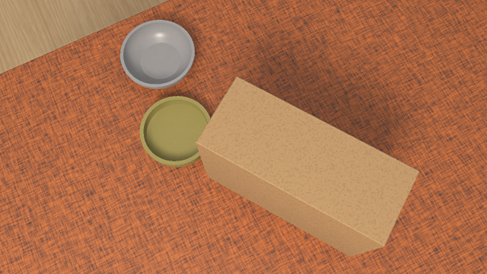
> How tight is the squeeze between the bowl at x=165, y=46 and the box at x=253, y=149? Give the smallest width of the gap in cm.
8
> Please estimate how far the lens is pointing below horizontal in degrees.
73
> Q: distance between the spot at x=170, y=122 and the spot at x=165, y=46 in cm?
9
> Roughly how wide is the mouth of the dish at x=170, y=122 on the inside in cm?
7
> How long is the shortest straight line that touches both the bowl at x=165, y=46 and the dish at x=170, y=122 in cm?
1
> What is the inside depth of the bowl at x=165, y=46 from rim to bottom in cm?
2
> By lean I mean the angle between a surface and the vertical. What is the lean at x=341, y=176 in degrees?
90
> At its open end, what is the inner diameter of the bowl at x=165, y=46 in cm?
8
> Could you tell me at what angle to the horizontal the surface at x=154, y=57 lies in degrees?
0
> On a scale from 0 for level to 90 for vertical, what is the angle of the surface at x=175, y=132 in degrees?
0
